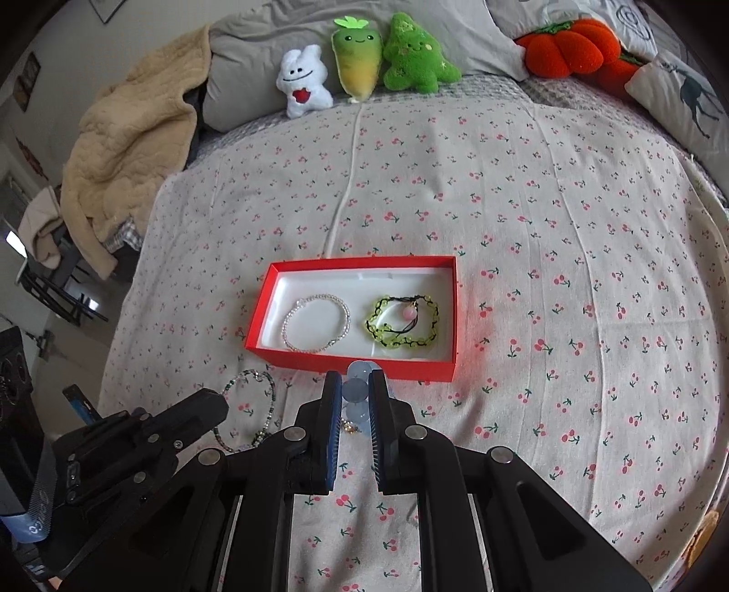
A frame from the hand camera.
measured depth of the point at (x=134, y=284) (cm)	54.5
the cherry-print sheet @ (x=546, y=228) depth value (cm)	25.7
the point at (x=551, y=176)/the point at (x=483, y=477) farther from lens	point at (x=551, y=176)
deeper of the red box @ (x=418, y=370) and the white plush toy @ (x=303, y=81)	white plush toy
closer one (the point at (x=295, y=535), the point at (x=542, y=181))	point at (x=295, y=535)
deeper of the point at (x=193, y=328) and the point at (x=348, y=350)	point at (x=193, y=328)
